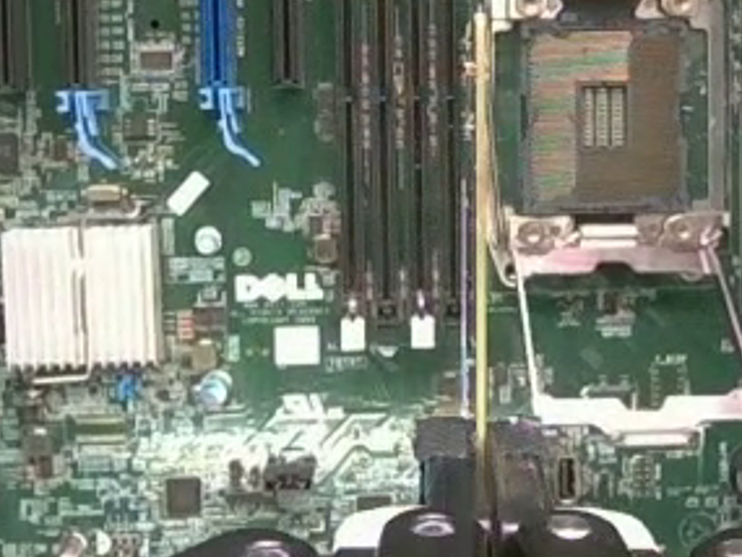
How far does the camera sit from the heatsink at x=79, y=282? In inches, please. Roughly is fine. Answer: About 12 inches.
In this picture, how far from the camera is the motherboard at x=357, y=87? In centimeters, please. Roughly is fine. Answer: About 31 centimeters from the camera.
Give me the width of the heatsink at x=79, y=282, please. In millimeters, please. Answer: The heatsink at x=79, y=282: about 46 millimeters.
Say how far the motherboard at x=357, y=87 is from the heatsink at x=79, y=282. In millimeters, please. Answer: Estimated: 101 millimeters.
